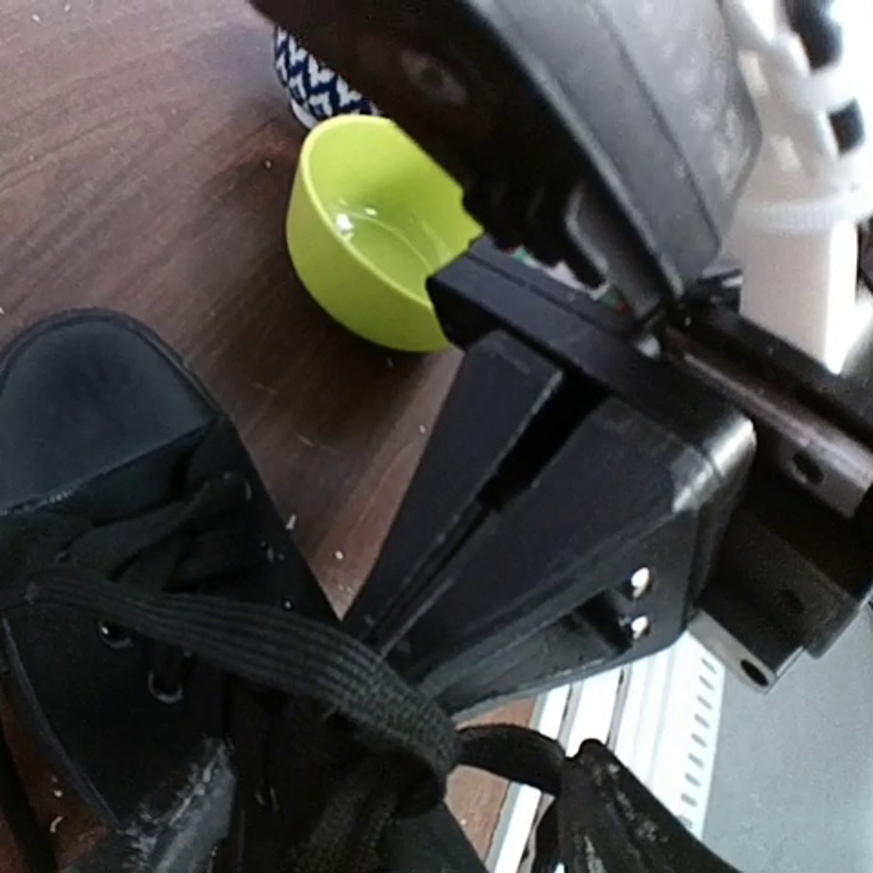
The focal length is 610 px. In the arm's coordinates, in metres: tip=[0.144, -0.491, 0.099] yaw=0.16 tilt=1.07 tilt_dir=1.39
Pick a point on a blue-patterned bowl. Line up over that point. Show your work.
Blue-patterned bowl: pixel (321, 95)
Where the gripper would land: (241, 773)
Gap right in the image ~ -0.023 m (as if seen from straight overhead; perspective puts the point's pixel right of the landing spot)
Gap up in the image ~ 0.275 m
Image right, in the arm's axes = (cos(yaw), sin(yaw)) = (cos(0.16), sin(0.16)) = (0.987, 0.159)
Image up, in the arm's axes = (-sin(yaw), cos(yaw)) = (-0.159, 0.987)
Move = gap right * image right + gap up * image up = -0.023 * (0.987, 0.159) + 0.275 * (-0.159, 0.987) = (-0.066, 0.268) m
New position = tip + move = (0.144, -0.491) + (-0.066, 0.268) = (0.078, -0.223) m
Distance to move = sqrt((-0.066)**2 + 0.268**2) = 0.276 m
Lined up already (within 0.02 m)? 0.276 >= 0.02, so no
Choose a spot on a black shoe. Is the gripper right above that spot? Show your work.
Black shoe: pixel (86, 471)
Where the gripper would land: (241, 773)
Gap right in the image ~ -0.060 m
Gap up in the image ~ 0.060 m
Image right, in the arm's axes = (cos(yaw), sin(yaw)) = (cos(0.16), sin(0.16)) = (0.987, 0.159)
Image up, in the arm's axes = (-sin(yaw), cos(yaw)) = (-0.159, 0.987)
Move = gap right * image right + gap up * image up = -0.060 * (0.987, 0.159) + 0.060 * (-0.159, 0.987) = (-0.069, 0.050) m
New position = tip + move = (0.144, -0.491) + (-0.069, 0.050) = (0.075, -0.441) m
Distance to move = sqrt((-0.069)**2 + 0.050**2) = 0.085 m
Lined up (within 0.02 m)? 0.085 >= 0.02, so no
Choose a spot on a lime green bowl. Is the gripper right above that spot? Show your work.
Lime green bowl: pixel (377, 219)
Where the gripper would land: (241, 773)
Gap right in the image ~ 0.025 m
Gap up in the image ~ 0.234 m
Image right, in the arm's axes = (cos(yaw), sin(yaw)) = (cos(0.16), sin(0.16)) = (0.987, 0.159)
Image up, in the arm's axes = (-sin(yaw), cos(yaw)) = (-0.159, 0.987)
Move = gap right * image right + gap up * image up = 0.025 * (0.987, 0.159) + 0.234 * (-0.159, 0.987) = (-0.013, 0.235) m
New position = tip + move = (0.144, -0.491) + (-0.013, 0.235) = (0.131, -0.256) m
Distance to move = sqrt((-0.013)**2 + 0.235**2) = 0.235 m
Lined up (within 0.02 m)? 0.235 >= 0.02, so no
